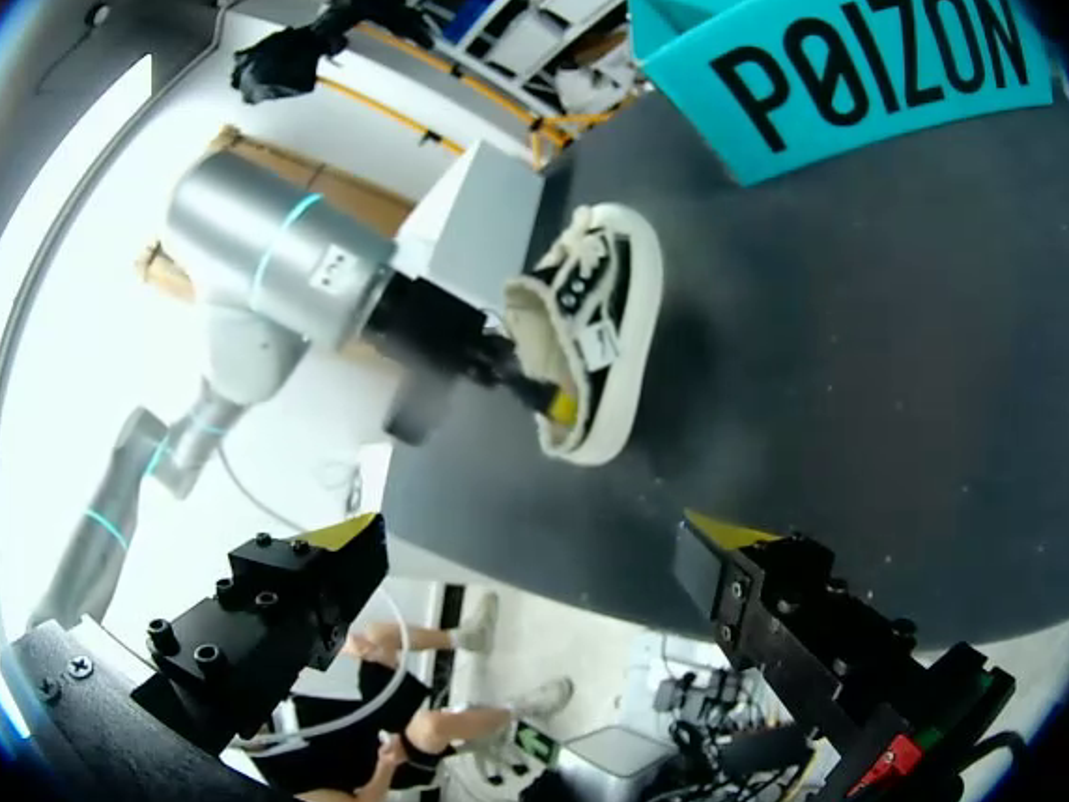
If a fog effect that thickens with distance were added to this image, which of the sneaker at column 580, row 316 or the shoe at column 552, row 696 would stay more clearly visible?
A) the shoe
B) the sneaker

B)

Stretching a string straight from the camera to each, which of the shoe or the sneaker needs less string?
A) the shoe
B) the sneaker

B)

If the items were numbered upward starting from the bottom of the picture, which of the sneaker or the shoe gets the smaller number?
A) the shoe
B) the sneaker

A)

